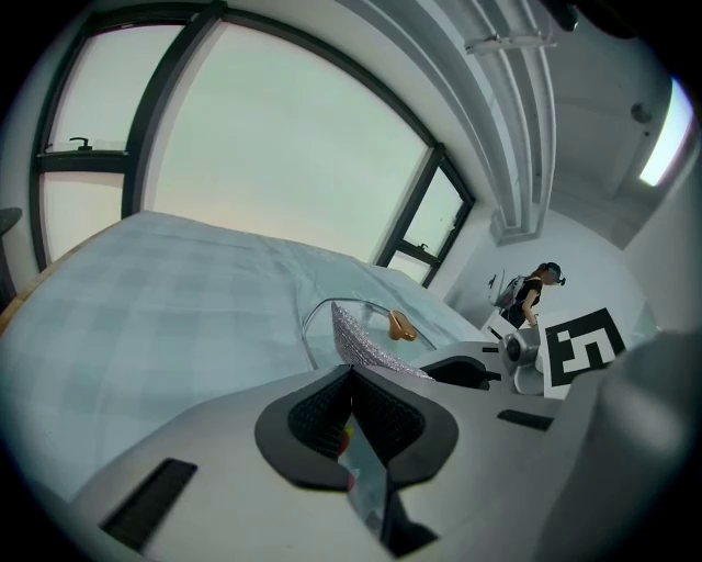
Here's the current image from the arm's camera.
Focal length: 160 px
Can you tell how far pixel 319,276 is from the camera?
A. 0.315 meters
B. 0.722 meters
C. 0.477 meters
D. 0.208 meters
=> C.
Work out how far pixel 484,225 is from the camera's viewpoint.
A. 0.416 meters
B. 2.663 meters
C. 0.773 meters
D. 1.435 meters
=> D.
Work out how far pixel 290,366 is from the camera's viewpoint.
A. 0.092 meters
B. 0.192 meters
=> B.
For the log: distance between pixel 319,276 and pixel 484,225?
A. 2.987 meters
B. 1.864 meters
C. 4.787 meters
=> B.
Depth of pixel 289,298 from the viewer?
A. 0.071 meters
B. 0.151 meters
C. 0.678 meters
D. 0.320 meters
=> D.
